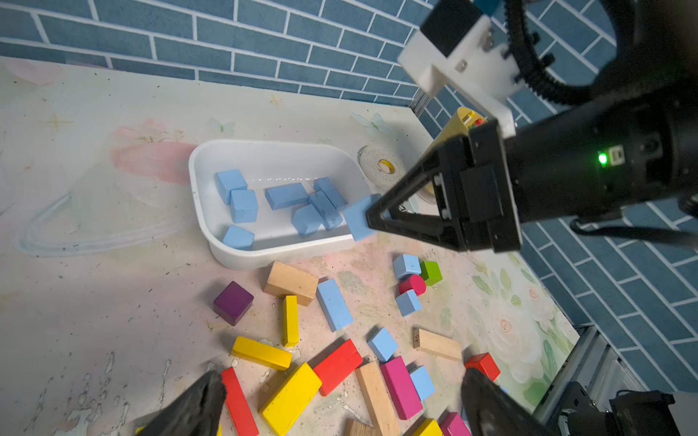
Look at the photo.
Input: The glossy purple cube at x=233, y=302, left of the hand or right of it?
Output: left
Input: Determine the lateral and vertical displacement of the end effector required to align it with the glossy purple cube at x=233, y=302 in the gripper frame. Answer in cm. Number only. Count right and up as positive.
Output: -11.3, -8.9
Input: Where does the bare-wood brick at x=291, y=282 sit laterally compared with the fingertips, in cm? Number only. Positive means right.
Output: -6.0
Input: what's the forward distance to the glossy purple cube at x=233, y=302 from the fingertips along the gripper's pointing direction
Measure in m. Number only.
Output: 0.137
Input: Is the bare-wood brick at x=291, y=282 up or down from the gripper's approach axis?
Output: down
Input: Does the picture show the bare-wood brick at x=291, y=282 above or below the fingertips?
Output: above
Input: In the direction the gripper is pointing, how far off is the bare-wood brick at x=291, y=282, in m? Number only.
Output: 0.176
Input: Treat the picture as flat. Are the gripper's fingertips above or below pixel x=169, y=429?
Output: above
